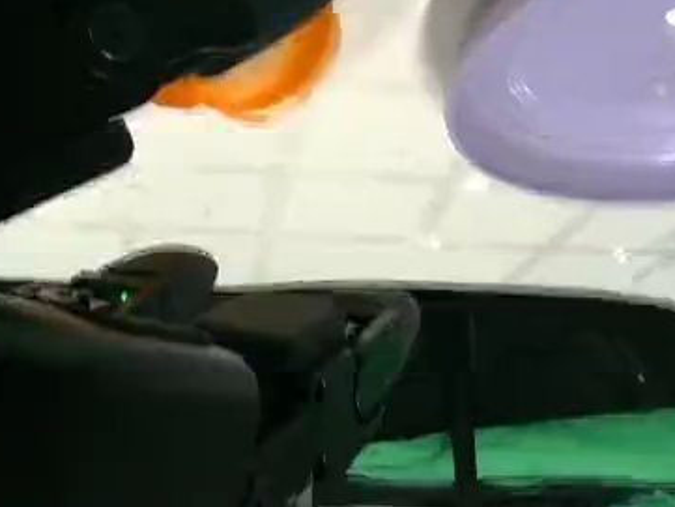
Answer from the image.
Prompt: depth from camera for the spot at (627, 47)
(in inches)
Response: 10.6 inches

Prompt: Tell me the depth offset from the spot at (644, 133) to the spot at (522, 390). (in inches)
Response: 21.4 inches

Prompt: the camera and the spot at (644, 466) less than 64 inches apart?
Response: yes

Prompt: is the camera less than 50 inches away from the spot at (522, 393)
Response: yes

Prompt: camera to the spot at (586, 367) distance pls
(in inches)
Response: 34.6 inches

